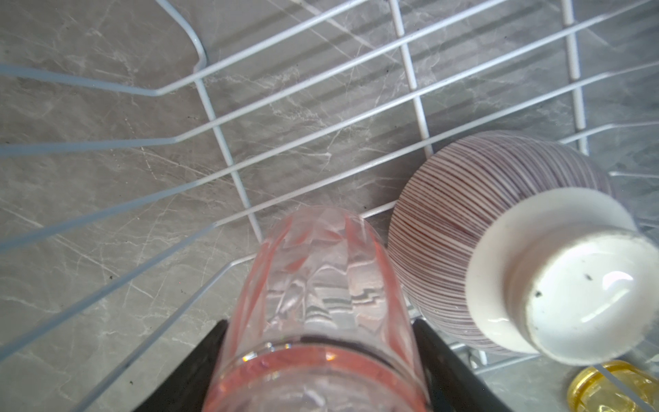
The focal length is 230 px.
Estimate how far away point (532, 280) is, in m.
0.083
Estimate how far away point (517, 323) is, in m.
0.088
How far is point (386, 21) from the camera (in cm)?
13.9
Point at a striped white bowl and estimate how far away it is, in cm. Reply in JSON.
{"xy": [500, 229], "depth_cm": 8.8}
